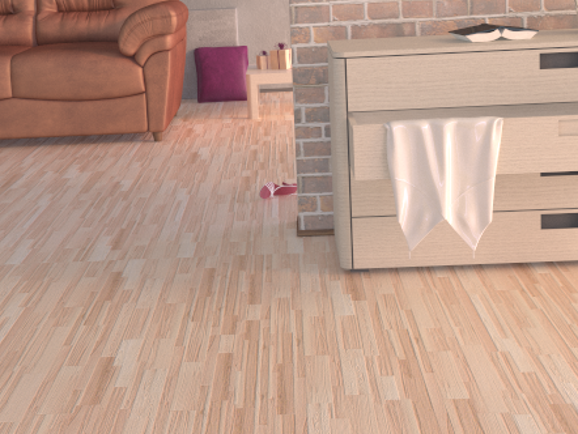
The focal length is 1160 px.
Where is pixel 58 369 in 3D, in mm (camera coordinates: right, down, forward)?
(-512, 337, 2573)

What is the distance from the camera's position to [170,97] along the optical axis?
557cm

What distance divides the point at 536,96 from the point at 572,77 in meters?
0.10

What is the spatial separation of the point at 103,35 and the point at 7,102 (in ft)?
2.46

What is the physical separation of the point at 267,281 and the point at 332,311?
0.33 metres

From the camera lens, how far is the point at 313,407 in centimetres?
232

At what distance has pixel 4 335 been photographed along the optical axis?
2.81 meters

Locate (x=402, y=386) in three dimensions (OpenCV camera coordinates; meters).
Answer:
(0.23, 0.34, 2.41)

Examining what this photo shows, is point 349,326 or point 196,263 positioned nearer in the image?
point 349,326

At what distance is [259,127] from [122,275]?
8.60 ft

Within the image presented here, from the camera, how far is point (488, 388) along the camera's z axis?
238cm

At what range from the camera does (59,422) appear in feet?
7.49

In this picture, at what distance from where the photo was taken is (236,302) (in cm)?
300

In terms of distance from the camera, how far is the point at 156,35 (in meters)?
5.39

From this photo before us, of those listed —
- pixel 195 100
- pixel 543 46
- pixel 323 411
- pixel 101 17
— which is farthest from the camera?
pixel 195 100

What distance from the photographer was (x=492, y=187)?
2913 millimetres

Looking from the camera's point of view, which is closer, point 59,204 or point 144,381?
point 144,381

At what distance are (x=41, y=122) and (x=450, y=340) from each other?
329cm

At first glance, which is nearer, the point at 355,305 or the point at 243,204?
the point at 355,305

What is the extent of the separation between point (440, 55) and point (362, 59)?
0.66 ft

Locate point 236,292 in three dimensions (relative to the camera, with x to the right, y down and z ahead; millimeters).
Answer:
(-141, 198, 3088)

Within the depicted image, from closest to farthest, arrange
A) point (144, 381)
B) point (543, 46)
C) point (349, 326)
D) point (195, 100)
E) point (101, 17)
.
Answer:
1. point (144, 381)
2. point (349, 326)
3. point (543, 46)
4. point (101, 17)
5. point (195, 100)

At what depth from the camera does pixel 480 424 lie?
2.21 metres
